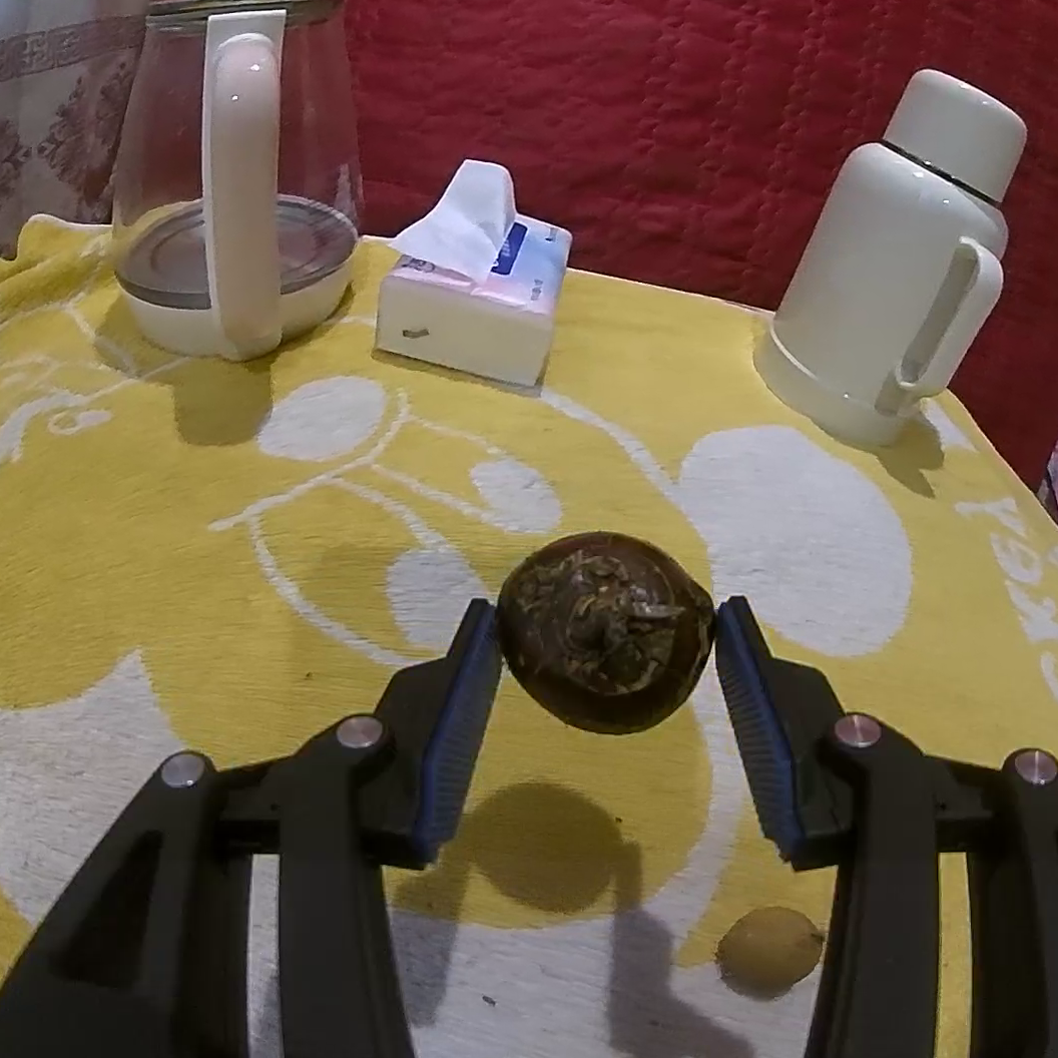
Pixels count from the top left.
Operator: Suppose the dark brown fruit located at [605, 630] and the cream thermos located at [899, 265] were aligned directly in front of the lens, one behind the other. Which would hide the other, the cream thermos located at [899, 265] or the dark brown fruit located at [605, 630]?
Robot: The dark brown fruit
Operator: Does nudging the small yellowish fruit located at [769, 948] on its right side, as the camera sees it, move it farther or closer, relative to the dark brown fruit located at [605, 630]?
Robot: Closer
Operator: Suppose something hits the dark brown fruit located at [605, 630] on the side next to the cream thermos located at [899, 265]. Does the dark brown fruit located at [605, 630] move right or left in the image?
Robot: Left
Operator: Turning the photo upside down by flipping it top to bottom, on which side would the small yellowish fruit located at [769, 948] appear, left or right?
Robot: Right
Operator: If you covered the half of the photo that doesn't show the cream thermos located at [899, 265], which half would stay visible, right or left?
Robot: Right
